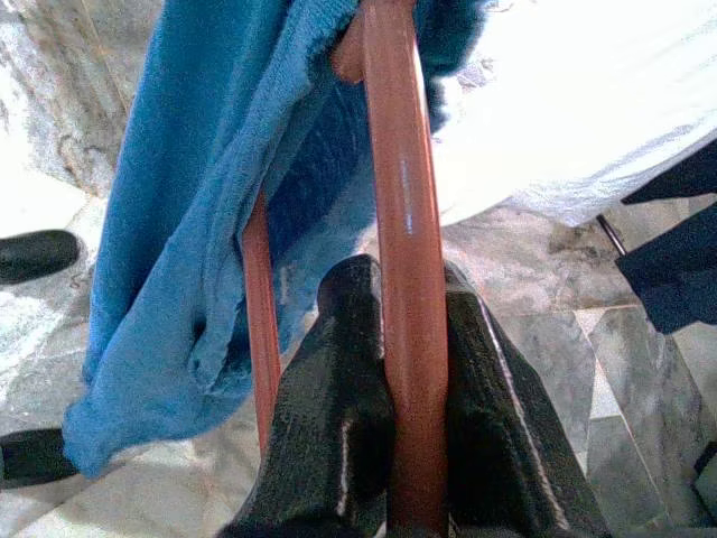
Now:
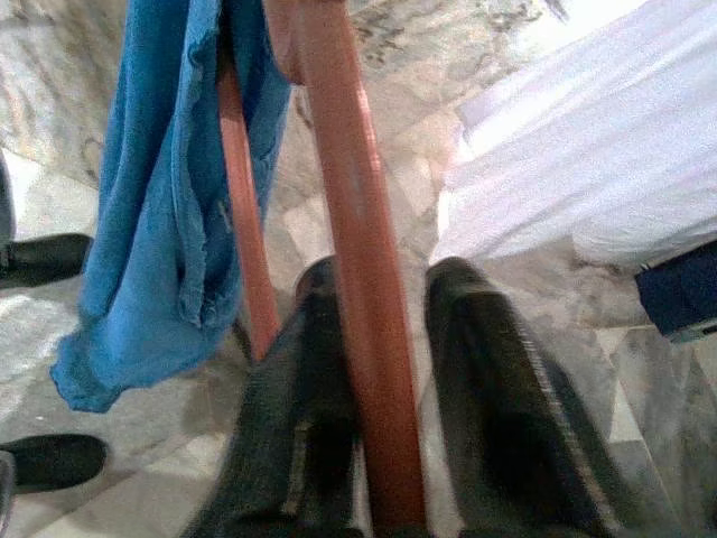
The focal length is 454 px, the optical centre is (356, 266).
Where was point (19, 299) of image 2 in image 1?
[1, 297]
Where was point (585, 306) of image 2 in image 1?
[563, 288]
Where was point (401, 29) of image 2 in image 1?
hidden
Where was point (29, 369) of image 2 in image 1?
[13, 366]
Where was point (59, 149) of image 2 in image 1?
[35, 147]
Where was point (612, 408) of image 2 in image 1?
[592, 386]
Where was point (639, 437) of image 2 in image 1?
[618, 413]
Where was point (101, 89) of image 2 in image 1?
[75, 85]
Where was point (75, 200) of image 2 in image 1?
[53, 196]
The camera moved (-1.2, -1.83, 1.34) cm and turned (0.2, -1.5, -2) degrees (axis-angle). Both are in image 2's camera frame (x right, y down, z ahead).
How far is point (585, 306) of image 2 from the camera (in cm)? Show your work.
Same point in image 1: (563, 288)
Lens distortion: small
Corrected for the turn = (563, 288) rotated by (-0.2, 1.5, 2) degrees = (577, 297)
Disparity in y = 297 - 306 = -9 px, too small to triangulate
Estimated depth ≈ 99.7 cm
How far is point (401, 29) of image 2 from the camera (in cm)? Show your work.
Same point in image 1: hidden, so can't triangulate
Estimated depth ≈ 105.0 cm
